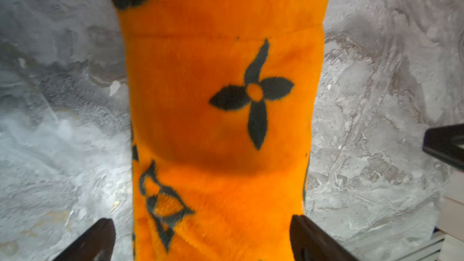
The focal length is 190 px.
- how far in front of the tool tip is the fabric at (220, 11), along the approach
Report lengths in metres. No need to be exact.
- Approx. 0.05 m.
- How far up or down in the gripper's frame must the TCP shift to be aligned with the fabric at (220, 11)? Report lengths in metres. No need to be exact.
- Up by 0.09 m.
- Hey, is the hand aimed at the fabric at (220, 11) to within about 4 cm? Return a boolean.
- False
